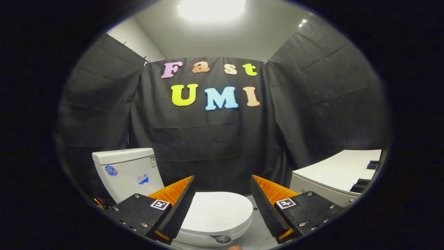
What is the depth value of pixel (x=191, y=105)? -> 124 centimetres.
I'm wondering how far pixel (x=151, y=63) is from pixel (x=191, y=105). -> 115 centimetres.
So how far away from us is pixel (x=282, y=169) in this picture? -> 108 centimetres.
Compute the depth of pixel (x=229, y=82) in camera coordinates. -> 139 centimetres.
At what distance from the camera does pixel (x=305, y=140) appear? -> 81 centimetres.
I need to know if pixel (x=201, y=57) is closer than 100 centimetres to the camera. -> Nope.
